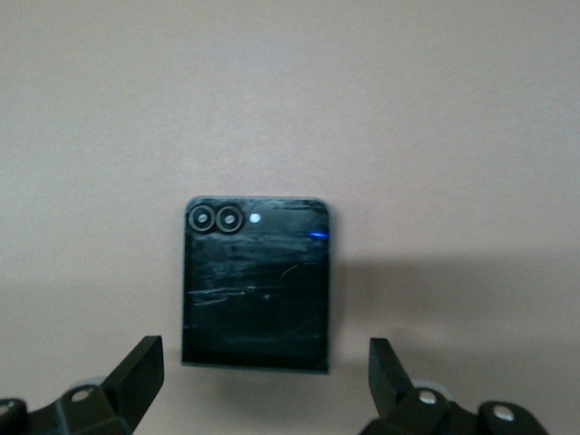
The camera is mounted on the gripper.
Would a 90 millimetres slot accommodate the long slim black phone at (x=256, y=269) widthwise?
yes
Range to the long slim black phone at (x=256, y=269)? Reply in plain English.
The camera sees the long slim black phone at (x=256, y=269) at a depth of 164 millimetres.
